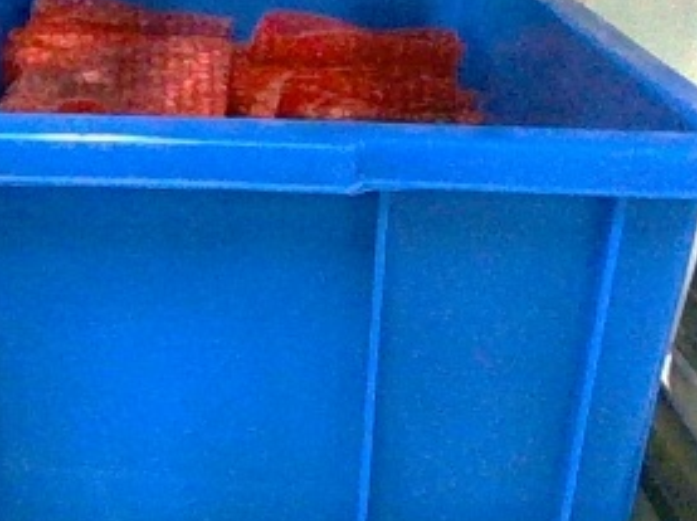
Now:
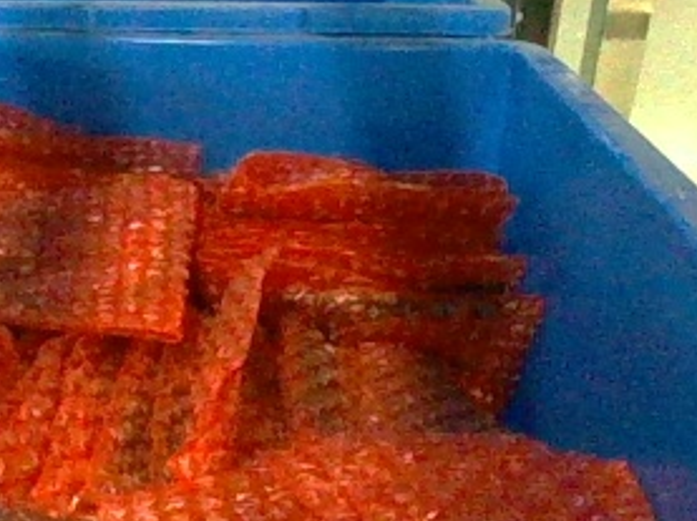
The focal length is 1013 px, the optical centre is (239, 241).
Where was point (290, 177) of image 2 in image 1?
[300, 30]
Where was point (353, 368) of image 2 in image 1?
hidden
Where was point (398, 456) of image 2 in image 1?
hidden
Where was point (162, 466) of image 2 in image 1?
hidden
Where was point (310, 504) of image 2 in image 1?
hidden
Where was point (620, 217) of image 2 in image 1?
[525, 26]
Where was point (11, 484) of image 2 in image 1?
hidden
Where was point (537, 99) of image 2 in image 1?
out of view
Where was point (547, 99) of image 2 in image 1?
out of view
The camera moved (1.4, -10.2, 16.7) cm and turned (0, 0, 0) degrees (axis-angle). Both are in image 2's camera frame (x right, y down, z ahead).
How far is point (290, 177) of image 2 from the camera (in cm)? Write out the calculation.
In image 1: (300, 30)
Lens distortion: small
With the camera's turn undone = (300, 30) rotated by (0, 0, 0) degrees = (300, 30)
Disparity in y = 30 - 177 = -147 px
Pixels from centre = 30 - 241 = -211 px
Depth = (focal length * move down - pixels from centre * move ahead) / disparity = (1013 * (-10.2) - (-211) * 16.7) / (-147) = (-10332.6 - (-3523.7)) / (-147) = -6808.9 / (-147) = 46.3 cm
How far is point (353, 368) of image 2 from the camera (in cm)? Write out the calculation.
In image 1: hidden, so can't triangulate
Depth ≈ 41.1 cm
